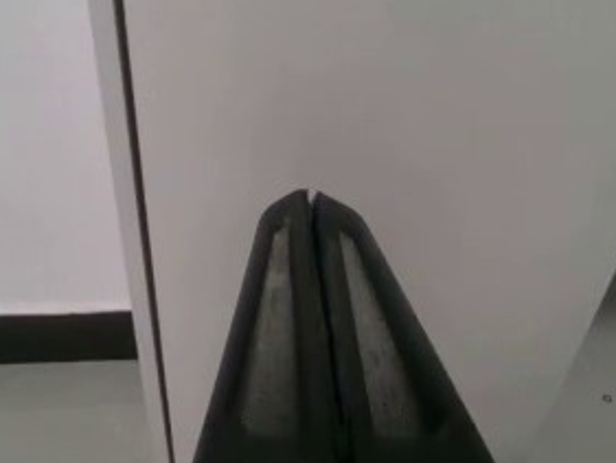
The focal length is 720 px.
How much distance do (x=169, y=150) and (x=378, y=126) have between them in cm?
7.7

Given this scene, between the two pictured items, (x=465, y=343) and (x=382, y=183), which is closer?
(x=382, y=183)

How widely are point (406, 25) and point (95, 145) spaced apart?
360 millimetres

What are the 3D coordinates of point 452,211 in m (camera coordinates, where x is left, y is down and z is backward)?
(-0.058, -0.008, -0.300)

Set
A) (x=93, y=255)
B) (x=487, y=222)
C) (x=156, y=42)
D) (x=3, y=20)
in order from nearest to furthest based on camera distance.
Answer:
(x=156, y=42), (x=487, y=222), (x=3, y=20), (x=93, y=255)

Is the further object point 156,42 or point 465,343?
point 465,343

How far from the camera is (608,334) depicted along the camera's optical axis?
0.59 metres

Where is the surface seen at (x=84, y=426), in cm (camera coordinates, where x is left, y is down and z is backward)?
(20.3, 17.6, -63.1)

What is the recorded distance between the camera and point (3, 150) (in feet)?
1.76

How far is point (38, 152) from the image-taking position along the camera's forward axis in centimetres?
54.1

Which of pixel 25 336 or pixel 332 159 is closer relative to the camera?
pixel 332 159

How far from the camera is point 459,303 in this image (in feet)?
1.11

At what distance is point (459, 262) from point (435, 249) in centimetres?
1.5

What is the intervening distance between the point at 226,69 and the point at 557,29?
11.4 cm

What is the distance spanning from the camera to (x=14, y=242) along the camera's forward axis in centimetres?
59.2

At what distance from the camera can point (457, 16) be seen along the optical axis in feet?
0.80

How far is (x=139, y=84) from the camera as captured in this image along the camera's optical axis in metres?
0.24

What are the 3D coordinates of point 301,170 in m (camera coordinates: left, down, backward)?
(0.003, -0.023, -0.274)

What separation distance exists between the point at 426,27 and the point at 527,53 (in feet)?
0.13

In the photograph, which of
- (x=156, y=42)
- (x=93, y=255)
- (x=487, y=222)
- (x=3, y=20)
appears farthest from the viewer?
(x=93, y=255)

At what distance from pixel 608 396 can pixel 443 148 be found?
358 mm

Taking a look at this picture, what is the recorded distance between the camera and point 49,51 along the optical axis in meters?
0.49

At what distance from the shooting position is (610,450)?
1.700 feet
